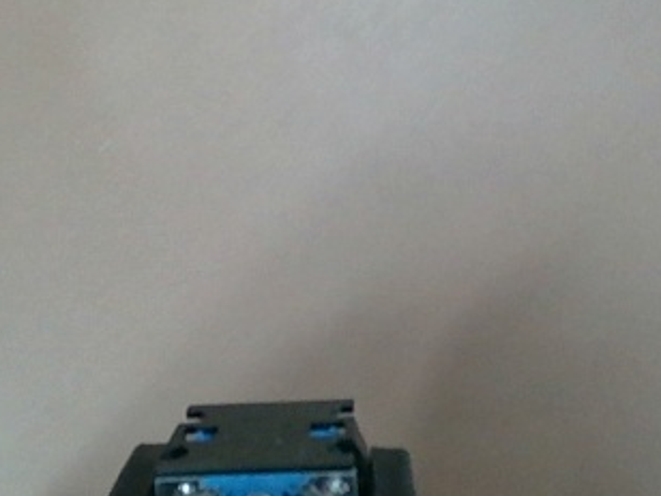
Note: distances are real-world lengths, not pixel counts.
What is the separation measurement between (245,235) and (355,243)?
53 millimetres

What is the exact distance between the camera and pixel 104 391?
0.416 metres

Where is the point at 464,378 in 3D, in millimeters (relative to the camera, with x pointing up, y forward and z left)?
(-62, 404, -64)

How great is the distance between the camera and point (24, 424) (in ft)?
1.384

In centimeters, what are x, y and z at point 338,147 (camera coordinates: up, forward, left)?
(4.8, 39.1, -0.4)

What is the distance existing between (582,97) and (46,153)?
0.840 feet

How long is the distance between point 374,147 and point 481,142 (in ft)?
0.164

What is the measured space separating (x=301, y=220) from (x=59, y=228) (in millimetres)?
119

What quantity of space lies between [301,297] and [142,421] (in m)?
0.102

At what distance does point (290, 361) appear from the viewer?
408mm

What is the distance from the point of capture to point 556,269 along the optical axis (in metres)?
0.393

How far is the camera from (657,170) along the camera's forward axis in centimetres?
38.2

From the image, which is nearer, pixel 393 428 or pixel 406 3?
pixel 406 3

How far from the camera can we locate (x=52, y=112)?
0.397m

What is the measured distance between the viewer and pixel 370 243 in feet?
1.301

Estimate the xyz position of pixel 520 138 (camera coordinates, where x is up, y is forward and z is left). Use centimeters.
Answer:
(5.1, 38.4, -8.8)

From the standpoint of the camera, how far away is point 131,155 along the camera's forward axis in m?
0.397

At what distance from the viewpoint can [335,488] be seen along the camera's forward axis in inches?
5.31

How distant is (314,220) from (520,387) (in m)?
0.127
